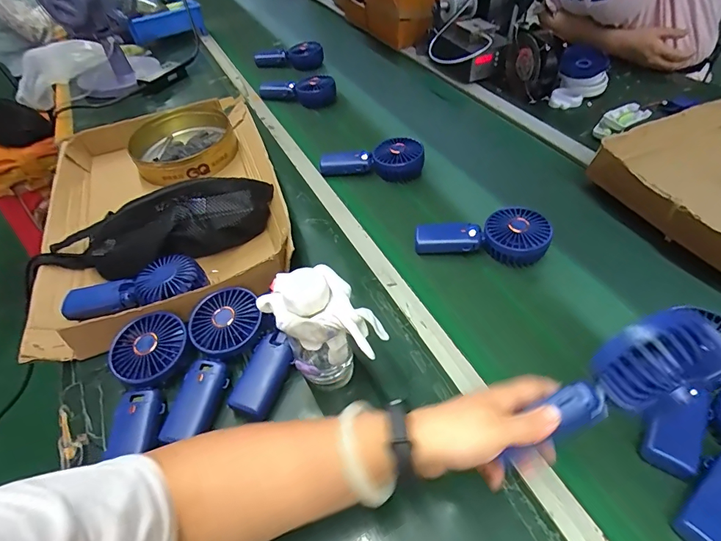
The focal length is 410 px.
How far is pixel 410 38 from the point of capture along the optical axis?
41.97 inches

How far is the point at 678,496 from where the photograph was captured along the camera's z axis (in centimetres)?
38.0

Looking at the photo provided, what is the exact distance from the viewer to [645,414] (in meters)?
0.403

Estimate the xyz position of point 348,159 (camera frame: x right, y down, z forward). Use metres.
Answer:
(-0.021, -0.194, 0.718)

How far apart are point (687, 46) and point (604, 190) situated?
0.522 metres

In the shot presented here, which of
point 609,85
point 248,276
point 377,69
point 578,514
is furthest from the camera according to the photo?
point 377,69

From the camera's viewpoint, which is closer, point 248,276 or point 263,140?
point 248,276

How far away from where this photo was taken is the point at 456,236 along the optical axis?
0.579 metres

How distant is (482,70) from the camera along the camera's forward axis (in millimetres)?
910

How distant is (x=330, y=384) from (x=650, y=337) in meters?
0.303

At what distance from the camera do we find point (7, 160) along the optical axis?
3.501ft

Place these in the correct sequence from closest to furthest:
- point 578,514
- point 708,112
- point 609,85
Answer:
1. point 578,514
2. point 708,112
3. point 609,85

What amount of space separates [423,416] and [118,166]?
80.7 cm

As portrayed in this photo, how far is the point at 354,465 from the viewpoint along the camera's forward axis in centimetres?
31.2

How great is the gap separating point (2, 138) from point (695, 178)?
66.53 inches

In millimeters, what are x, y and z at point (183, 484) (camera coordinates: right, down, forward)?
(-130, 157, 302)

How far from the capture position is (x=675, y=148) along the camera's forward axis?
0.690m

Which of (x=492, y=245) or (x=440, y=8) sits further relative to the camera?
(x=440, y=8)

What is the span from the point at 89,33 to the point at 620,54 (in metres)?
1.177

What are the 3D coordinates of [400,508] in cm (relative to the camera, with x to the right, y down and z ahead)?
(3.7, 21.9, 38.0)

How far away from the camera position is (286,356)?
46.3 cm

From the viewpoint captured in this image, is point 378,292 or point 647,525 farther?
point 378,292

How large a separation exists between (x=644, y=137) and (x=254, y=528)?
2.578ft
